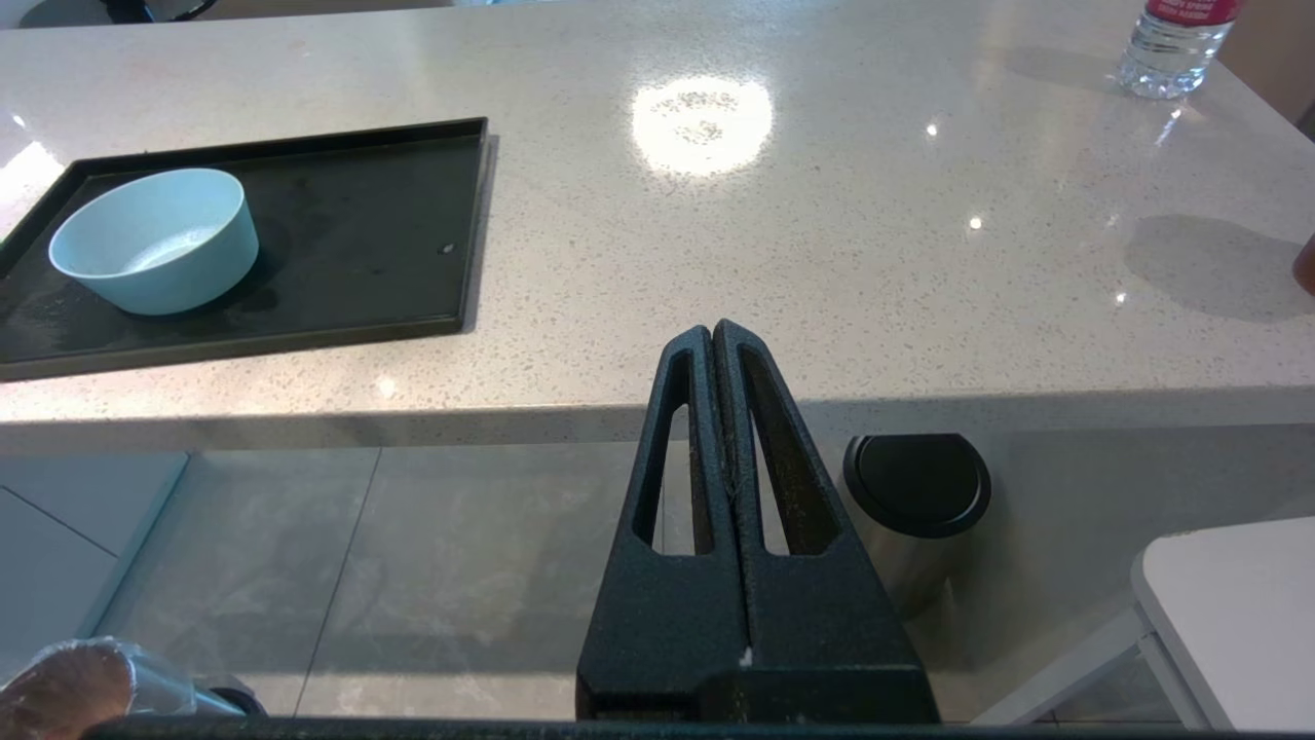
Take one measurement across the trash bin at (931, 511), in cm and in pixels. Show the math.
Actual span ≈ 17.5 cm
Edge pixels: (874, 530), (991, 493)
Span in pixels = √((991 - 874)² + (530 - 493)²) = 123 px
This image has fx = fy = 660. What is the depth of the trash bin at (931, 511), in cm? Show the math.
Distance = focal length × actual span / span in pixels = 660 × 17.5 / 123 = 93.9 cm
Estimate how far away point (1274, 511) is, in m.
0.550
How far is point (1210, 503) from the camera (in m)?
0.602
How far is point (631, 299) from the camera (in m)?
0.439
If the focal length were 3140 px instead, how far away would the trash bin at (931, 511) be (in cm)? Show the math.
Distance = focal length × actual span / span in pixels = 3140 × 17.5 / 123 = 446.7 cm
